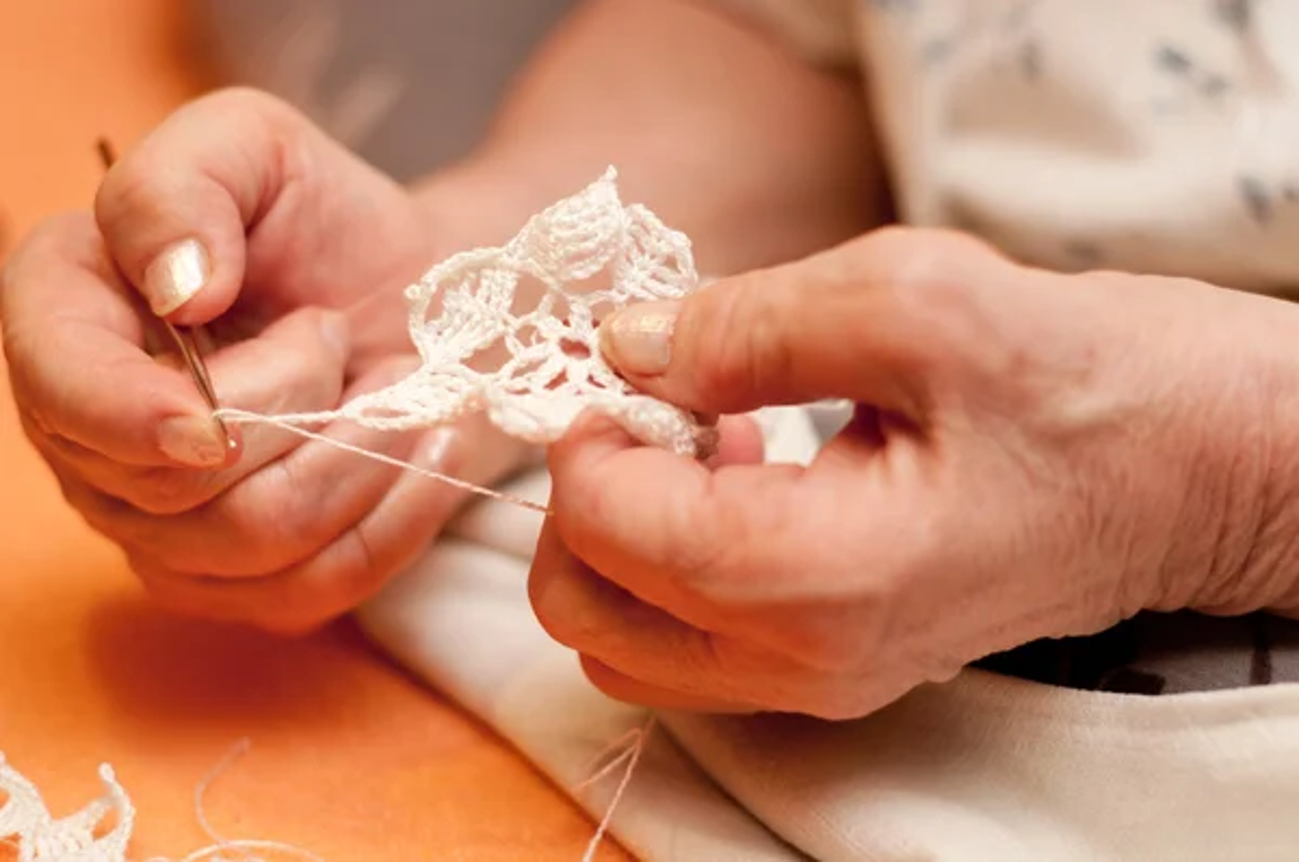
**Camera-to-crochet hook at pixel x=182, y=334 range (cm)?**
roughly 37.5 centimetres

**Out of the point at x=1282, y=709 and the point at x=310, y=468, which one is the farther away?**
the point at x=310, y=468

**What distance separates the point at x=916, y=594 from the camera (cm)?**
roughly 30.5 centimetres

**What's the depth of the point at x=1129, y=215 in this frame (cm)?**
roughly 42.9 centimetres

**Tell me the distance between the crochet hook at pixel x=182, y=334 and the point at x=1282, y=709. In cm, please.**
roughly 18.7 centimetres

